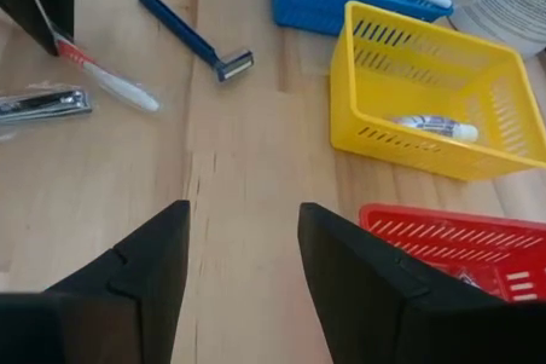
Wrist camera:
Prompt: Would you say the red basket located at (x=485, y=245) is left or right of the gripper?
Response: right

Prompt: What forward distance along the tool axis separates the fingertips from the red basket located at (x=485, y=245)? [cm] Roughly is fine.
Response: 12

